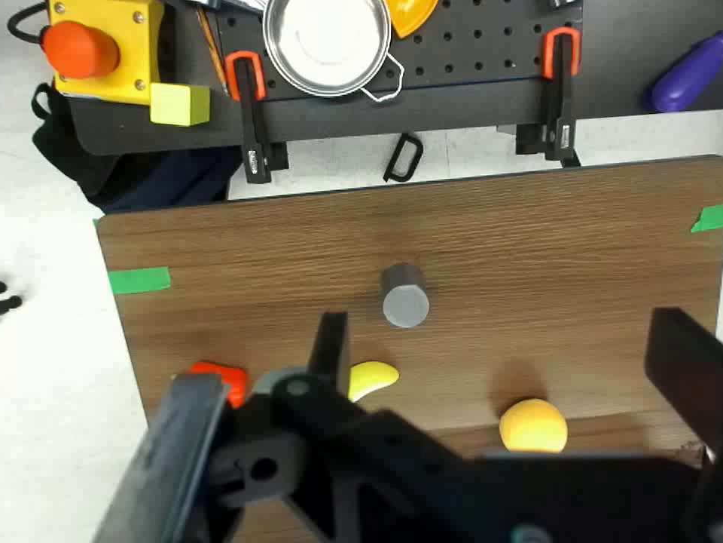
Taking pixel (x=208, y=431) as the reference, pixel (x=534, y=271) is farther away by 46 centimeters.
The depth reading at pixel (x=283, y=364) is 60 centimeters.
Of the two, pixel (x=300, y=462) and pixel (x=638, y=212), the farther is pixel (x=638, y=212).
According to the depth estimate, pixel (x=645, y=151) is 123 centimeters from the camera.
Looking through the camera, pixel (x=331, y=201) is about 54 centimeters away.
